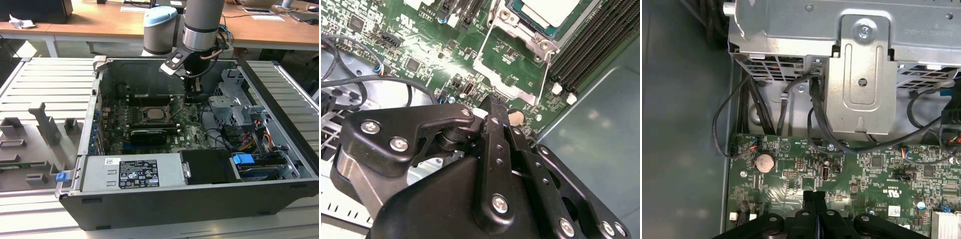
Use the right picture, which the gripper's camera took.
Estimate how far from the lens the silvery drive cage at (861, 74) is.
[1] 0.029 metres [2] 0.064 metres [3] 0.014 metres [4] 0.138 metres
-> 4
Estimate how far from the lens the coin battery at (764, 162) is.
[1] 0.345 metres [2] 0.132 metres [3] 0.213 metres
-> 3
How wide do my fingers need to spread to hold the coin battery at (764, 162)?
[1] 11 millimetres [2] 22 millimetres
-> 2
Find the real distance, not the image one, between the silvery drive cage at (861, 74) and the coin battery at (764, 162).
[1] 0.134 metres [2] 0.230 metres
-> 1
